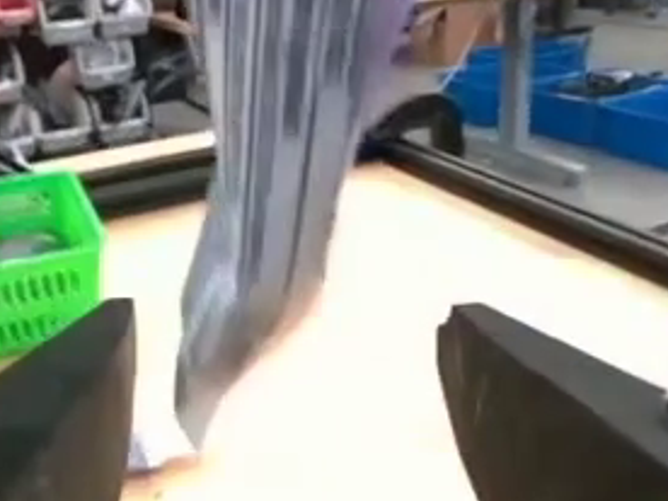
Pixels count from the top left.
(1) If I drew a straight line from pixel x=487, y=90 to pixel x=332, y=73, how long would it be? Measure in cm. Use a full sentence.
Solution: From pixel x=487, y=90 to pixel x=332, y=73 it is 332.7 centimetres.
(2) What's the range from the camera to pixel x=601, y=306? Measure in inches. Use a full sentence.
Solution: In camera coordinates, pixel x=601, y=306 has a depth of 17.6 inches.
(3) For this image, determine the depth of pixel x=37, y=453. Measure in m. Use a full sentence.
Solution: The estimated depth of pixel x=37, y=453 from the camera is 0.063 metres.
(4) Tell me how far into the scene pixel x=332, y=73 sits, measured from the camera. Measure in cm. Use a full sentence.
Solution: In camera coordinates, pixel x=332, y=73 has a depth of 7.0 centimetres.
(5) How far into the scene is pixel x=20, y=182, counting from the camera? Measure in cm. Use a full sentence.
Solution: Along the camera's viewing axis, pixel x=20, y=182 is 49.6 centimetres out.
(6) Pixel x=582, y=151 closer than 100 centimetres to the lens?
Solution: No.
